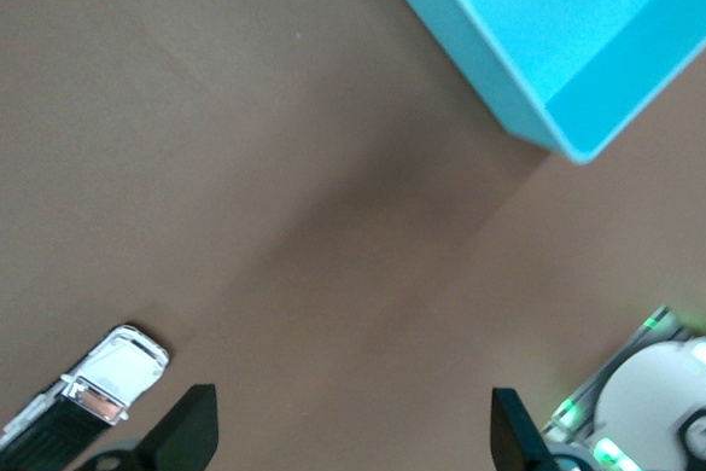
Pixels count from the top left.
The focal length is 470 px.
Would nudging the jeep at pixel (103, 379) a little to the right in the camera's view make the gap between the jeep at pixel (103, 379) and the gripper smaller or larger? -> smaller
To put the jeep at pixel (103, 379) dead centre, is aiming the camera a bit more to the left the correct fix? -> yes
